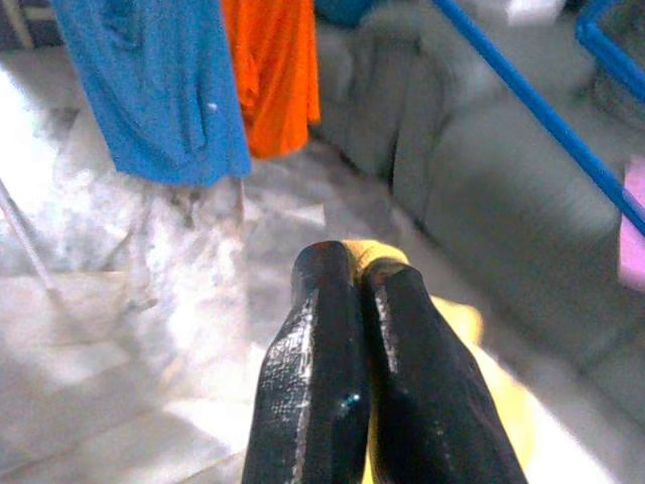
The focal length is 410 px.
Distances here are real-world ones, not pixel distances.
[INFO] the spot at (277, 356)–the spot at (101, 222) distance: 112.0cm
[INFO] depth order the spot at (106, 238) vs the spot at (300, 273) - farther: the spot at (106, 238)
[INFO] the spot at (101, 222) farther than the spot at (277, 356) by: 96.7cm
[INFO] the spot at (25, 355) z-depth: 79.7cm
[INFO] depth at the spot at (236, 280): 97.4cm
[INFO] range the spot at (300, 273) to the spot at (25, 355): 94.6cm
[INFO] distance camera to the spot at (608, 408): 86.2cm
